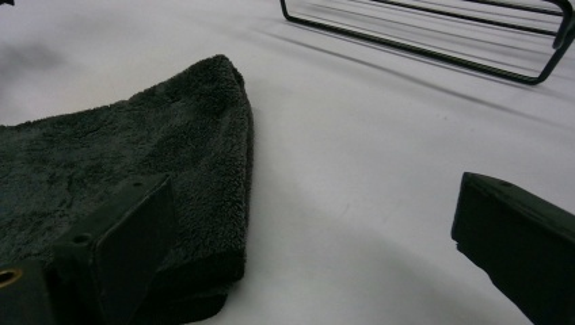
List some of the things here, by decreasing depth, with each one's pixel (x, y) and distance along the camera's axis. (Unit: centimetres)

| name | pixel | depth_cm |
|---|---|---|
| black wire rack | [524, 42] | 19.5 |
| dark gray towel | [194, 126] | 17.9 |

